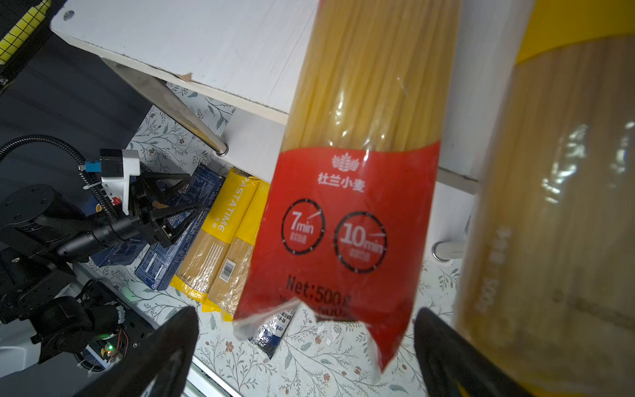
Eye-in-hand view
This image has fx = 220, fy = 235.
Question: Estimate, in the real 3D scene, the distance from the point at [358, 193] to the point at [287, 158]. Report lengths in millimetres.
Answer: About 37 mm

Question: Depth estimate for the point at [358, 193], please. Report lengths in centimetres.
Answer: About 8.9 cm

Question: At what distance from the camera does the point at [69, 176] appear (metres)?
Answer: About 0.575 m

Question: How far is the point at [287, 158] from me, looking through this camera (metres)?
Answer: About 0.105 m

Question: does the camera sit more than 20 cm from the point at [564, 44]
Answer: No

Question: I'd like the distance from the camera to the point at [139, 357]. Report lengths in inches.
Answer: About 2.6 in

